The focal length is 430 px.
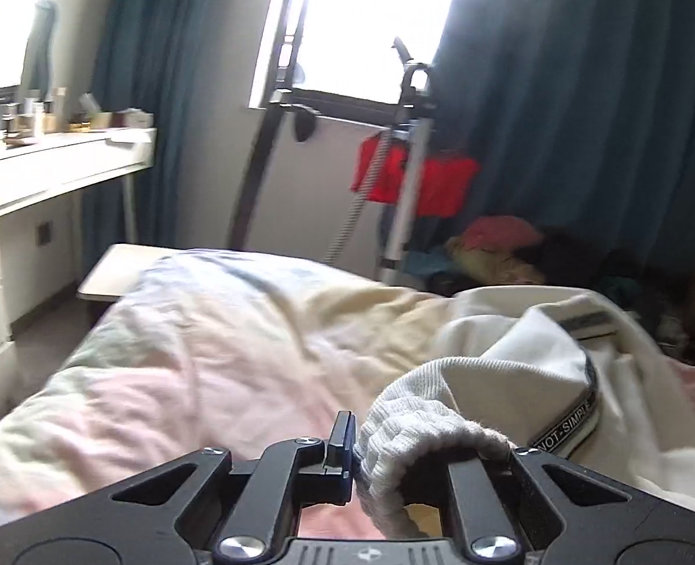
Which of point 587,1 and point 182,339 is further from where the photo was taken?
point 587,1

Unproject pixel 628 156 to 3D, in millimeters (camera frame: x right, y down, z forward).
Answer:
(1095, -524, 1396)

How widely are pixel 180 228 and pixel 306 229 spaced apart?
0.58 m

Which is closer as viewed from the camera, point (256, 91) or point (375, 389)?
point (375, 389)

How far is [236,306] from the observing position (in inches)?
19.37

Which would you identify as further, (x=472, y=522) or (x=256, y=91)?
(x=256, y=91)

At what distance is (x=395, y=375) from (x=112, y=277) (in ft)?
3.04

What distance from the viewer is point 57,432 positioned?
27.3 centimetres

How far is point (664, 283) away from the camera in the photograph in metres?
1.49

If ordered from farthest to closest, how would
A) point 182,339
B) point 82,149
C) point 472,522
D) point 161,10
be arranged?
1. point 161,10
2. point 82,149
3. point 182,339
4. point 472,522

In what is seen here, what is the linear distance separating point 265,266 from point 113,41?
156.7cm

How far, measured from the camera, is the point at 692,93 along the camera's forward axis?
1.22 metres

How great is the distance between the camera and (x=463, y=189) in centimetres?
121.6

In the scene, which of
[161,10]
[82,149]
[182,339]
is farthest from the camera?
[161,10]

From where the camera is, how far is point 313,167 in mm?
1643

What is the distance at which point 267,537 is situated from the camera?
0.06m

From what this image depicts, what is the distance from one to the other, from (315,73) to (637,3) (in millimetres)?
1376

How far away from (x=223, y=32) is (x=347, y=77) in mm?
556

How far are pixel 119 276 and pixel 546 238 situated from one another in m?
1.38

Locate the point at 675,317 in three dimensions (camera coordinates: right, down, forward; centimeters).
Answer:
(128.4, 11.2, 133.8)

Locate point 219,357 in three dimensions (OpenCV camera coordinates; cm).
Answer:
(-12.6, 7.1, 40.5)

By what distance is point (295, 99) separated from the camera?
1680 millimetres

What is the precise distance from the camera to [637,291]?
1201 mm
